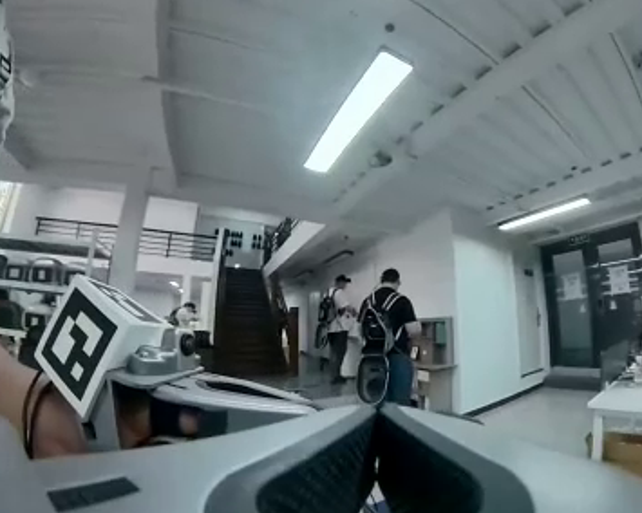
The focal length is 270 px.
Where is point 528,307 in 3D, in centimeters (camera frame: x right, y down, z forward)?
(339.4, 83.0, 366.0)

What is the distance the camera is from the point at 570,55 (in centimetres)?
100.5

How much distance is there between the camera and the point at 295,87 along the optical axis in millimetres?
1942

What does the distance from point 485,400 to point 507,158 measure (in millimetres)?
3048

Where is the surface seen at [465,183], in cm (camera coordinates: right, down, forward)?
(171.4, -92.7, 299.4)

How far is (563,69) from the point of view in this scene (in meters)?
1.25

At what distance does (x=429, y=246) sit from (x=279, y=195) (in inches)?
84.70

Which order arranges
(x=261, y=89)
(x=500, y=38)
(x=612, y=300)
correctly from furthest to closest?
(x=612, y=300)
(x=261, y=89)
(x=500, y=38)

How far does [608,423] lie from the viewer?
1557mm

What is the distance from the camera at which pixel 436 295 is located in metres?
3.41

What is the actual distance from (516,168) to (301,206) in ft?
8.79

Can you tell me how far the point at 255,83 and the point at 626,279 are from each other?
17.571 feet

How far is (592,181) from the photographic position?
7.027ft

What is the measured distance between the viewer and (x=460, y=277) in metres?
3.21

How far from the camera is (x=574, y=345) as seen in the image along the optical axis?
3.24 metres

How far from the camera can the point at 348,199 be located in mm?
3489

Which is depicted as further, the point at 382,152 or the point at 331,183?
the point at 331,183

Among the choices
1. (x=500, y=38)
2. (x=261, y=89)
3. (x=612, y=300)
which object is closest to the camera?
(x=500, y=38)

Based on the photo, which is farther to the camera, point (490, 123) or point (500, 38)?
point (490, 123)

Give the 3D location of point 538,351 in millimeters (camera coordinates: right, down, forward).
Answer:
(3601, 1602, 3552)

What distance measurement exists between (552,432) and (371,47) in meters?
3.78

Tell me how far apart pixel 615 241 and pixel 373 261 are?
13.795ft

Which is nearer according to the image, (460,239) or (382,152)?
(382,152)
